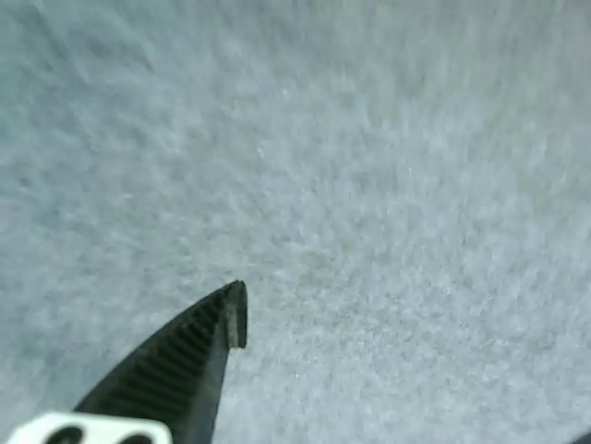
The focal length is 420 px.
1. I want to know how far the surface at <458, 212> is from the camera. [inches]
approximately 10.3 in
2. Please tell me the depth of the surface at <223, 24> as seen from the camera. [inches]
approximately 9.1 in
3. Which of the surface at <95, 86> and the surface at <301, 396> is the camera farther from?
the surface at <301, 396>
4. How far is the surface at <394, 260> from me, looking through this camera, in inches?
approximately 10.3 in
